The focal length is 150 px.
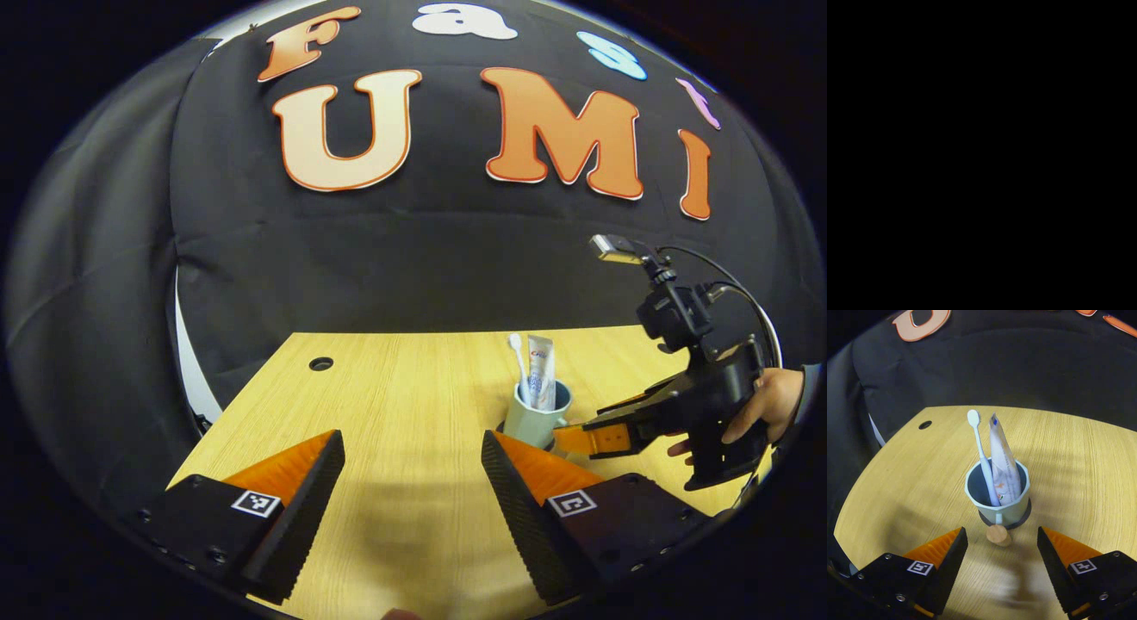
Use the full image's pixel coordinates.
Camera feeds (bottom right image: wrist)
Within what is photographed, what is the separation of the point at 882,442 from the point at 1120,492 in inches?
35.92

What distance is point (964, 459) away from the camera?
363mm

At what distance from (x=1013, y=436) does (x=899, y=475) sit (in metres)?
0.33

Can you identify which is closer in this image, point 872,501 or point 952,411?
point 872,501

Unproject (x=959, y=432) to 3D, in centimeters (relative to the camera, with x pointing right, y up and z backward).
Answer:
(-6.8, 11.1, -44.4)

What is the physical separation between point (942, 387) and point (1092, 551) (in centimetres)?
61.3

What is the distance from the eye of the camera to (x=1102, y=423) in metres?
0.33

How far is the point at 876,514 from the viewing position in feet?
1.03

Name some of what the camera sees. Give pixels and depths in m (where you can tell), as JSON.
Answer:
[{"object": "dark coaster", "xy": [1024, 518], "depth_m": 0.221}, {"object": "tabletop", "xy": [1109, 483], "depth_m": 0.219}, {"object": "wooden handle knob", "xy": [998, 535]}, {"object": "cup", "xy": [998, 501]}]

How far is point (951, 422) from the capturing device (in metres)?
0.50

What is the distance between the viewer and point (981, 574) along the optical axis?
0.18 meters

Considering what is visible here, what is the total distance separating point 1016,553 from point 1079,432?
0.35 m

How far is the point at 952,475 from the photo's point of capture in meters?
0.34

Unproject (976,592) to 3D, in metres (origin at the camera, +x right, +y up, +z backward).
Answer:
(-0.015, -0.226, -0.156)

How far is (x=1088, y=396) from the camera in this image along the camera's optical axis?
0.29 m

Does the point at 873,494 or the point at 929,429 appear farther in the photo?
the point at 929,429

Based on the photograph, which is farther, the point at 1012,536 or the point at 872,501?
the point at 872,501

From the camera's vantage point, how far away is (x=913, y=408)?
0.55 metres
